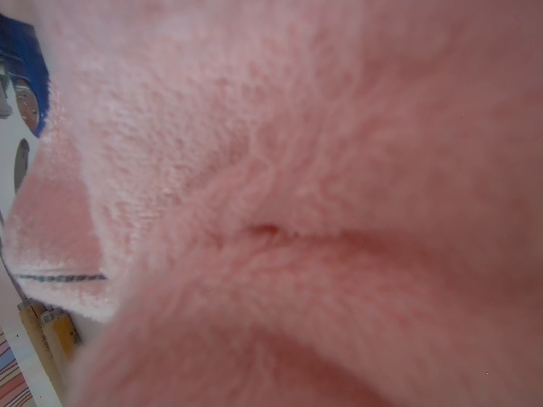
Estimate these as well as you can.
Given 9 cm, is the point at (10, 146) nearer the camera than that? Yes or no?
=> no
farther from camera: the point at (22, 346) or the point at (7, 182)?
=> the point at (22, 346)
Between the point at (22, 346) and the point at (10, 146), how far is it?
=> ~42.3 cm
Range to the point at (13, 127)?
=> ~19.7 cm
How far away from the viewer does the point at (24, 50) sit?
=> ~13.8 cm
